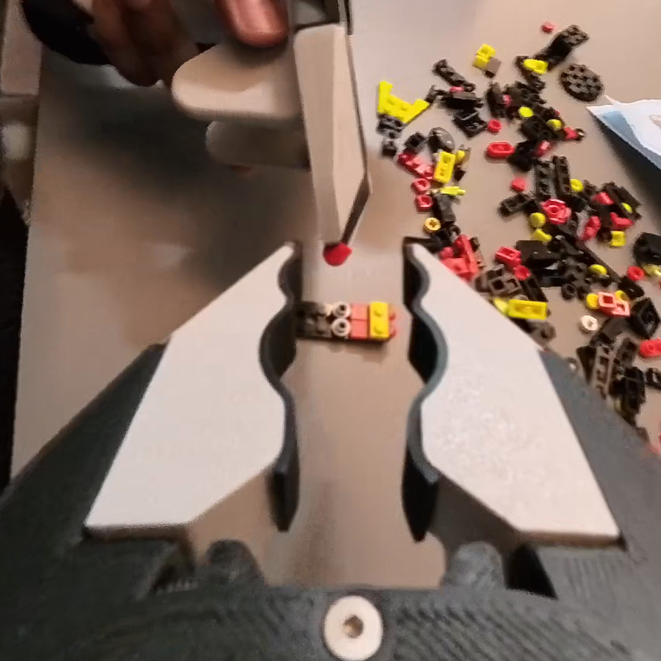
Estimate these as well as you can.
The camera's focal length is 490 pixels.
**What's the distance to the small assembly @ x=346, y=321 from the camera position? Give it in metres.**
0.210 meters.

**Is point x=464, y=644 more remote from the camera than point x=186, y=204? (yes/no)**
No.

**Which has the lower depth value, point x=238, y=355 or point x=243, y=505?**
Point x=243, y=505.

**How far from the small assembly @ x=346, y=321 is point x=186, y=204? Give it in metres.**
0.091 meters.

